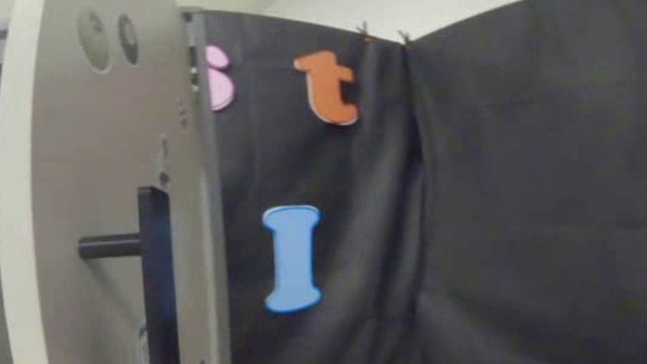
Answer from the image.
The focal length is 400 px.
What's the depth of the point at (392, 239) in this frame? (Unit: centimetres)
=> 119.3 cm.
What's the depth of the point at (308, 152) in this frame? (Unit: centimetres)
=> 110.6 cm.
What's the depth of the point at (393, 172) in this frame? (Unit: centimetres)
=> 121.8 cm.
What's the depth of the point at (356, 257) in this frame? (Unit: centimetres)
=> 111.5 cm.
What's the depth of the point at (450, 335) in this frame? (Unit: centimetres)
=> 107.5 cm.
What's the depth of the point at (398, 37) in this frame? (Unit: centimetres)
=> 141.4 cm.
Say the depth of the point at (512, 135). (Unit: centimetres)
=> 103.4 cm.
